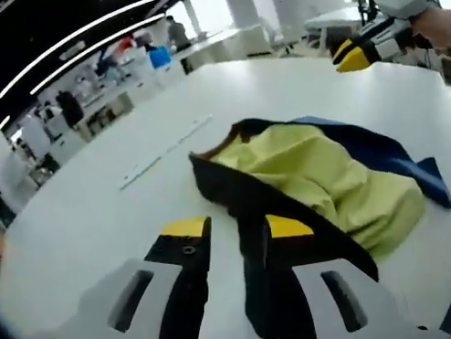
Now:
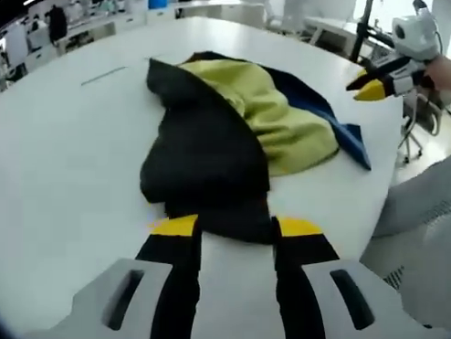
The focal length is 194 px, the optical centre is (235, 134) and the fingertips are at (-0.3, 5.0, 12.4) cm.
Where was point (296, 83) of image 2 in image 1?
[363, 136]
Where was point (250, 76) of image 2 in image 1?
[320, 152]
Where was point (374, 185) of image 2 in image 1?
out of view
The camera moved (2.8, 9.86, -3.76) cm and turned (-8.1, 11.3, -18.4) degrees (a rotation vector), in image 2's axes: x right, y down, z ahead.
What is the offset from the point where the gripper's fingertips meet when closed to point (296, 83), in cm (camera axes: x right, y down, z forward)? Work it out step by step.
Match in image 1: (363, 136)
Lens distortion: too large to triangulate
Depth by eye: about 30.2 cm
Right of the camera: about 10.1 cm
Down from the camera: about -8.4 cm
From the fingertips = (right, down, depth) - fingertips = (10.1, -8.4, 30.2) - (-0.3, 5.0, 12.4) = (10.4, -13.4, 17.8) cm
Between the fingers? no
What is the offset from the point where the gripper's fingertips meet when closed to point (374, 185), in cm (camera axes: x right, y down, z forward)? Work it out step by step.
Match in image 1: out of view, so can't triangulate
Depth by eye: about 18.8 cm
Right of the camera: about 17.2 cm
Down from the camera: about 6.2 cm
From the fingertips = (right, down, depth) - fingertips = (17.2, 6.2, 18.8) - (-0.3, 5.0, 12.4) = (17.5, 1.2, 6.4) cm
Between the fingers? no
